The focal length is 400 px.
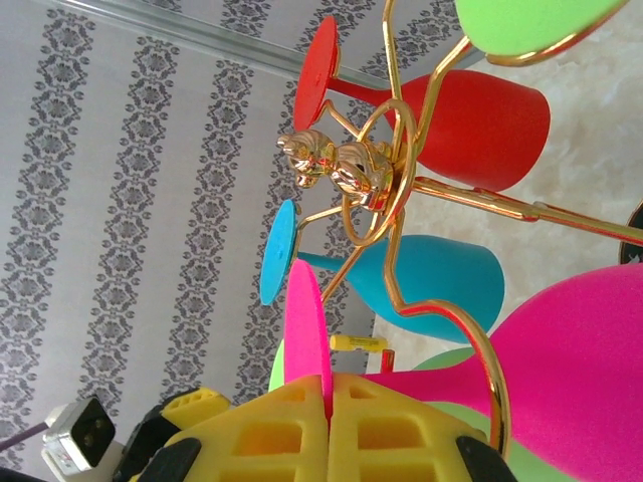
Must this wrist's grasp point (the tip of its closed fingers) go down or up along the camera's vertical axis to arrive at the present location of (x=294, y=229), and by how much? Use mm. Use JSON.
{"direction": "up", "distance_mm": 45}

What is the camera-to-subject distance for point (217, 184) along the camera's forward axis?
739 millimetres

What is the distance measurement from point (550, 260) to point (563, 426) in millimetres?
362

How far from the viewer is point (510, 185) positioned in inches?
12.01

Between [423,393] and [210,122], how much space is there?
70.9 cm

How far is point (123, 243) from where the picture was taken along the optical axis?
0.693 m

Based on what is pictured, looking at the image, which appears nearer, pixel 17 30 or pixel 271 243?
pixel 271 243

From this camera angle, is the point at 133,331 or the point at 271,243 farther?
the point at 133,331

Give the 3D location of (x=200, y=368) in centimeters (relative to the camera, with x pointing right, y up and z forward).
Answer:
(-23.0, -23.3, 74.8)

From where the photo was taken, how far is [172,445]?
0.062 meters

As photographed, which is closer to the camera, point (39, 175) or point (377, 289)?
point (377, 289)

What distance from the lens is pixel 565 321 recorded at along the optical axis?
4.57 inches

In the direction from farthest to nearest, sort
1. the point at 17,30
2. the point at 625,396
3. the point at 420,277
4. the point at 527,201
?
the point at 17,30, the point at 527,201, the point at 420,277, the point at 625,396

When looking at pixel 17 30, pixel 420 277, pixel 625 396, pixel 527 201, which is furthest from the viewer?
pixel 17 30

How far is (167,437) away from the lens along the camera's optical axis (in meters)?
0.364

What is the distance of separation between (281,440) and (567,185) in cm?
44.8

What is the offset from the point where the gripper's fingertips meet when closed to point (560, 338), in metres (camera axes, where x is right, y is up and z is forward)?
(0.069, 0.008, 0.020)

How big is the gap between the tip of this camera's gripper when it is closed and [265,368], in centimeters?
73.4

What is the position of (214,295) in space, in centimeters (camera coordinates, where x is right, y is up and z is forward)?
(-20.3, -9.6, 74.9)

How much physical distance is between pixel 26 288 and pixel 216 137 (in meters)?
0.411

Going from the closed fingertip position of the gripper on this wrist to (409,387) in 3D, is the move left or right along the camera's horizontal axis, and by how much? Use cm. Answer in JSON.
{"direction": "right", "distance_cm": 2.5}

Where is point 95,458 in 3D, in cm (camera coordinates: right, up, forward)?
(-17.5, -16.5, 30.3)

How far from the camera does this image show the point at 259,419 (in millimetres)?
70

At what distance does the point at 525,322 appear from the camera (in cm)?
12.3

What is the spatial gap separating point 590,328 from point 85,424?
1.126 feet

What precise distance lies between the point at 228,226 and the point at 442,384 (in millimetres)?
672

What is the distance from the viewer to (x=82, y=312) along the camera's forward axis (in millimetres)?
679
